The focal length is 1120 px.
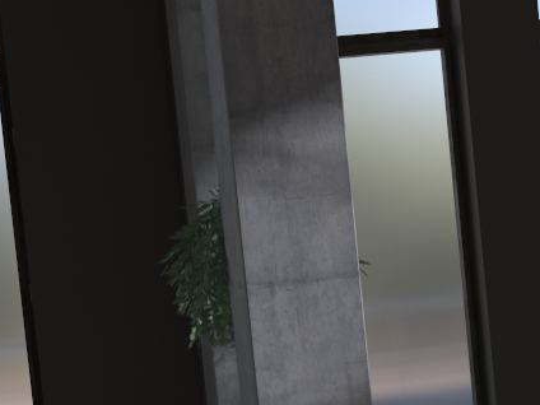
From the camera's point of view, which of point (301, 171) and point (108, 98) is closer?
point (301, 171)

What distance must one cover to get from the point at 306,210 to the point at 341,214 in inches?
6.2

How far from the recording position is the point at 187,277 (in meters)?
5.33

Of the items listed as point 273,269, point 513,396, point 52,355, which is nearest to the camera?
point 273,269

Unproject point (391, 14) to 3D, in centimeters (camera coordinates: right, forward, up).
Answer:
(75, 727, 116)

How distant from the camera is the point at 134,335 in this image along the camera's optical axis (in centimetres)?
627

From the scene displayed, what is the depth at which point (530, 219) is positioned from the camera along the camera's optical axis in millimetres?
7147

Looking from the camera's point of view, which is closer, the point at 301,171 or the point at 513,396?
the point at 301,171

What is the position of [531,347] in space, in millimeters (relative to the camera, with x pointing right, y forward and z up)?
(1632, 7090, -910)

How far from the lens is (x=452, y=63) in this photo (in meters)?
7.30

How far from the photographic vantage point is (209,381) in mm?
6011

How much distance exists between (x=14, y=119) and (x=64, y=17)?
0.64m

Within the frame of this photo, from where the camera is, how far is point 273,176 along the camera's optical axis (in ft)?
15.7

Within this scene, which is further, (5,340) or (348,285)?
(5,340)

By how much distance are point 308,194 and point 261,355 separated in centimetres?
71

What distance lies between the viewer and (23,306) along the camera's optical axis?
21.0ft

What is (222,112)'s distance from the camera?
4.88 meters

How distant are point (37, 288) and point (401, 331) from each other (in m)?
2.37

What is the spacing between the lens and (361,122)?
23.6ft

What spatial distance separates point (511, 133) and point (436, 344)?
4.56 feet

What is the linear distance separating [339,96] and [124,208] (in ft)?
6.21

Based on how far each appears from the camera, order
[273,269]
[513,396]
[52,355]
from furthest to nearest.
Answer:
[513,396] → [52,355] → [273,269]

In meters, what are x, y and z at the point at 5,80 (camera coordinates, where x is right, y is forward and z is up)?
(-1.54, 6.52, 0.71)
